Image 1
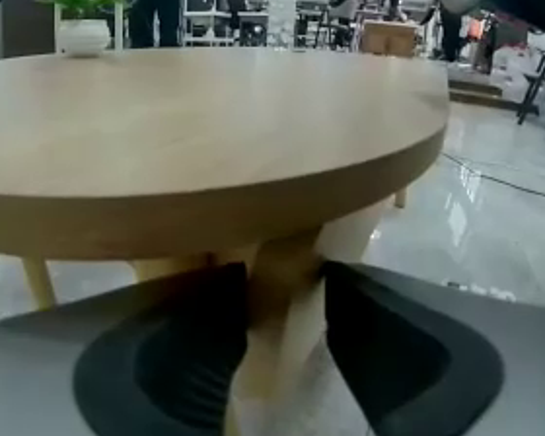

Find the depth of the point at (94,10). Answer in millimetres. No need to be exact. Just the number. 252
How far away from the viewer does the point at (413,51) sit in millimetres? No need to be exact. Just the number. 2701
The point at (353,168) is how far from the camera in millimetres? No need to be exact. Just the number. 72
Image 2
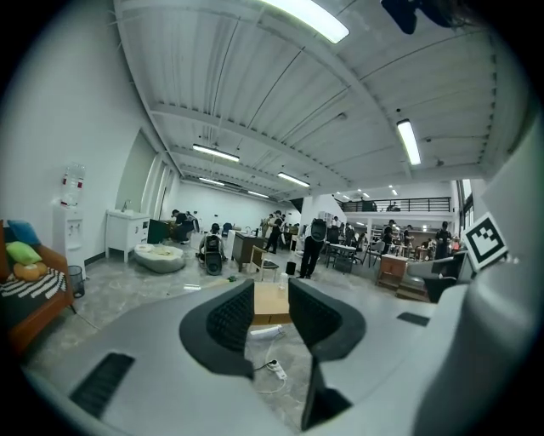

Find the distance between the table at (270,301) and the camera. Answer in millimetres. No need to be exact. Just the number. 952
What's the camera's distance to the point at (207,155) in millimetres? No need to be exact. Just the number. 3643
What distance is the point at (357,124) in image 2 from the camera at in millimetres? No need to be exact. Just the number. 1616
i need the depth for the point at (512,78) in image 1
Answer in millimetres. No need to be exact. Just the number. 2300
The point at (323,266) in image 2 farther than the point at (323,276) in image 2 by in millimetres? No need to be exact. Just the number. 961
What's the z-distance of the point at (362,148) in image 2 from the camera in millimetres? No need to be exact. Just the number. 2143
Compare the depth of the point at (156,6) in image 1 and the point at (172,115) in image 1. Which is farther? point at (156,6) in image 1
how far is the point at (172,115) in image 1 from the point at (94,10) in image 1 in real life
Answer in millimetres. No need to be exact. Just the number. 301
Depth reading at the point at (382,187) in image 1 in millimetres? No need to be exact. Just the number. 84
